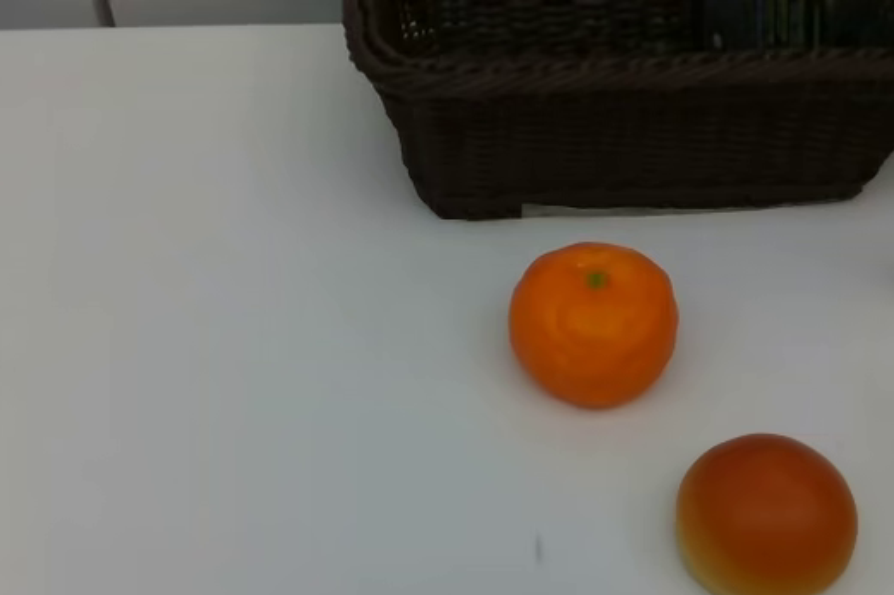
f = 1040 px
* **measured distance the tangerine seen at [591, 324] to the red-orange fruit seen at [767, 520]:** 106 mm
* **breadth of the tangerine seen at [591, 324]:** 68 mm
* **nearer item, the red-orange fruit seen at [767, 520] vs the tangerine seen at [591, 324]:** The red-orange fruit
